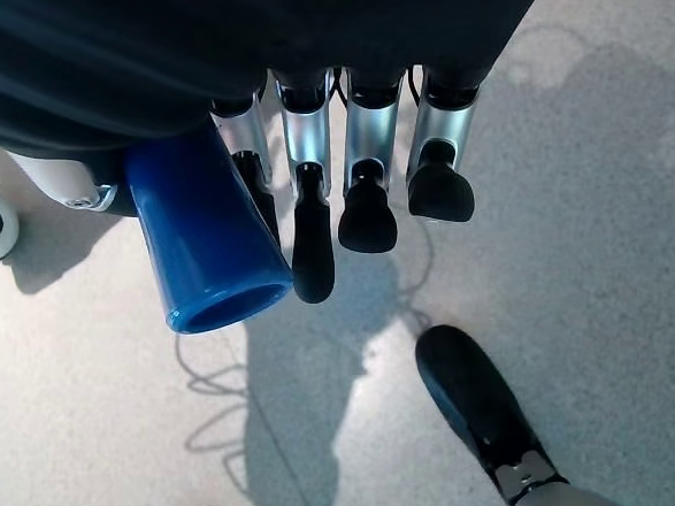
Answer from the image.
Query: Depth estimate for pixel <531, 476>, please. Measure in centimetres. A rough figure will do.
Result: I'd estimate 30 centimetres.
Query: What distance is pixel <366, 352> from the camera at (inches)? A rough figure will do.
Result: It's about 16 inches away.
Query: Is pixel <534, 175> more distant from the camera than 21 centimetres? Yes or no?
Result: yes
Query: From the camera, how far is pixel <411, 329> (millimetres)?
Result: Its depth is about 395 millimetres.
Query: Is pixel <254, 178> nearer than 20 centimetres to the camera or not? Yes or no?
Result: yes
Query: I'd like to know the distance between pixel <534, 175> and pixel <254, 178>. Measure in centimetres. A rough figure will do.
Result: Around 35 centimetres, point to point.
